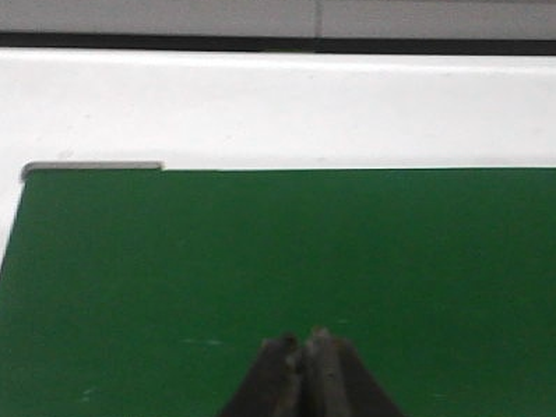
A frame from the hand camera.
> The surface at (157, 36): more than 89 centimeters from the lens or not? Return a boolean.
false
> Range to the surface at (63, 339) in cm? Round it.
32
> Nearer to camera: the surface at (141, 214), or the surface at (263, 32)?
surface at (141, 214)
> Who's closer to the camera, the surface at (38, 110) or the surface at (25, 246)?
surface at (25, 246)
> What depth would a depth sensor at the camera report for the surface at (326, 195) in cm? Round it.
37
